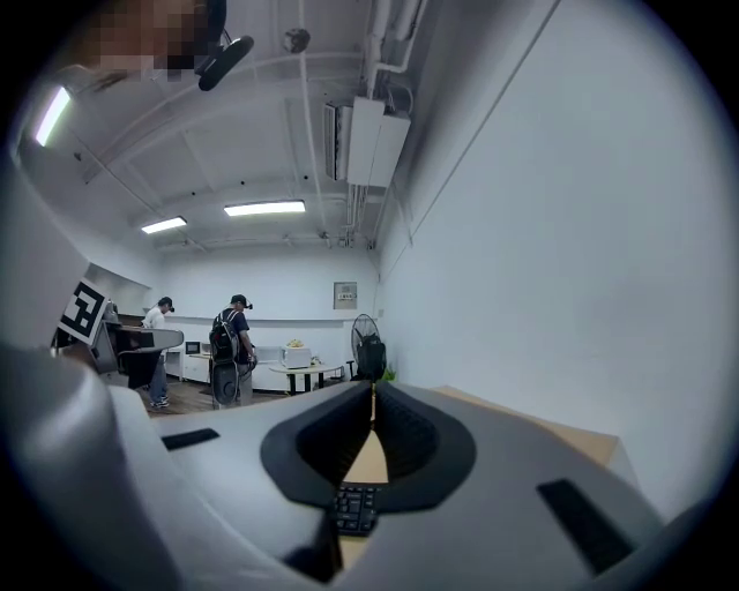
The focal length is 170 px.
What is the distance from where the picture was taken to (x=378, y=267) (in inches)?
140.09

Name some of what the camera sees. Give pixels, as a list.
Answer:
- keys (357, 508)

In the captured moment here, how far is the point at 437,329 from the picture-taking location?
1287 mm

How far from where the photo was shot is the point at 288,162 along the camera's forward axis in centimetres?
187.1

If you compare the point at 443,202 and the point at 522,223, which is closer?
the point at 522,223

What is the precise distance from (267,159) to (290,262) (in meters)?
1.954

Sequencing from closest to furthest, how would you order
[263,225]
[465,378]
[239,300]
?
[465,378]
[239,300]
[263,225]

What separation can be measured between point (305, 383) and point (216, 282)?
3040 mm

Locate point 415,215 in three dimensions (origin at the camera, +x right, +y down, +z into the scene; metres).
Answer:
(0.458, -0.800, 1.650)

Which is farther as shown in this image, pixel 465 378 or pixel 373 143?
pixel 373 143

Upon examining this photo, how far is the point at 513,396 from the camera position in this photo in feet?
1.814

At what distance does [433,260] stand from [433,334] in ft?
1.955

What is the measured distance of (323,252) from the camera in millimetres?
3480

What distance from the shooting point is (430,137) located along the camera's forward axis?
1.185m

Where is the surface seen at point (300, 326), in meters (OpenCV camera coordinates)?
(-1.320, 0.610, 3.189)

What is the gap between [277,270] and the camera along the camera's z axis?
3.276m

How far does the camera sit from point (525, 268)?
0.555 meters

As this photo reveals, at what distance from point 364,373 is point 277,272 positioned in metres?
2.552
